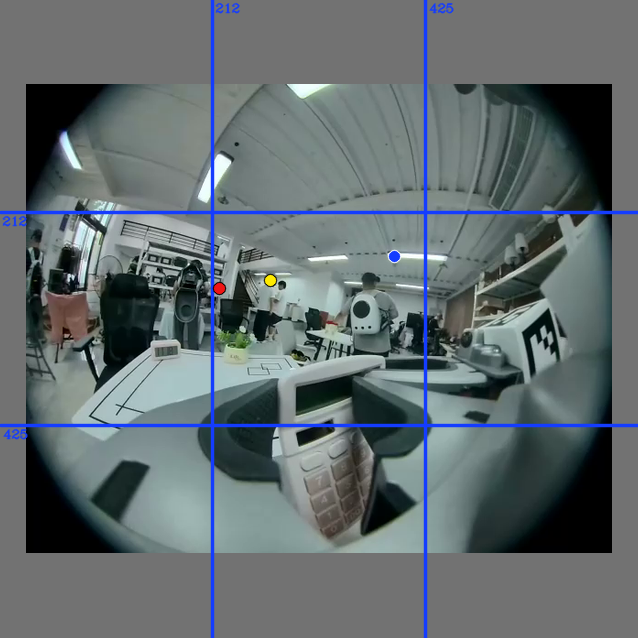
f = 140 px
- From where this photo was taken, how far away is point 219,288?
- 10.2 feet
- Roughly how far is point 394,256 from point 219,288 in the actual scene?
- 14.2 feet
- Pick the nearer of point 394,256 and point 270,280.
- Point 394,256
